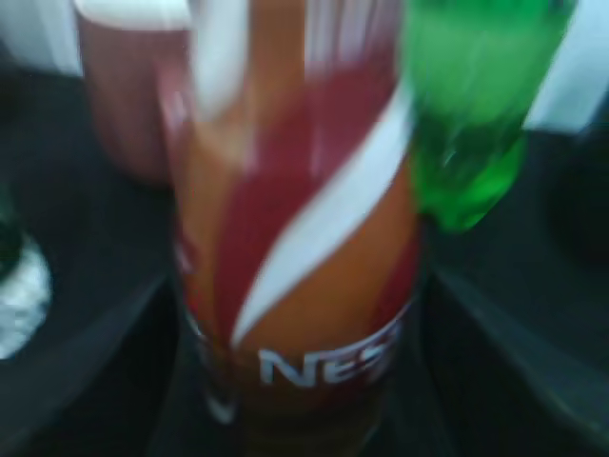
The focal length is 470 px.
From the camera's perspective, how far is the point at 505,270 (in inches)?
8.99

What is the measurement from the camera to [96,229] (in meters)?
0.239

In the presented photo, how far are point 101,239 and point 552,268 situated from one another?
0.222 metres

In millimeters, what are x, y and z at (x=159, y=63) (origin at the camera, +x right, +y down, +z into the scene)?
(-63, -63, 200)

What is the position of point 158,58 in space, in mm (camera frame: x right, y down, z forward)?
(-63, -64, 198)

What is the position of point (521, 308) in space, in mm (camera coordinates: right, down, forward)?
(97, 44, 212)

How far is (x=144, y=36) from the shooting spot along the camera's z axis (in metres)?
0.192

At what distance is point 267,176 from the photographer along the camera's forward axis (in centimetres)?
8.2

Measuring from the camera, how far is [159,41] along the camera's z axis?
19.4 cm

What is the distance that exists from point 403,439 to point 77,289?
15.2 centimetres

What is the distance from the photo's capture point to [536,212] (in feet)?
0.843

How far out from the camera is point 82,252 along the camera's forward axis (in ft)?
0.746

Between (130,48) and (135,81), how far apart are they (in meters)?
0.015

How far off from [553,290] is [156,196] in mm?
206

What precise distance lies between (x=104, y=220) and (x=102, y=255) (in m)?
0.025

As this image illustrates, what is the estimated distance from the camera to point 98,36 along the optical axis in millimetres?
197

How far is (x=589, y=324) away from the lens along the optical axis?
8.10 inches
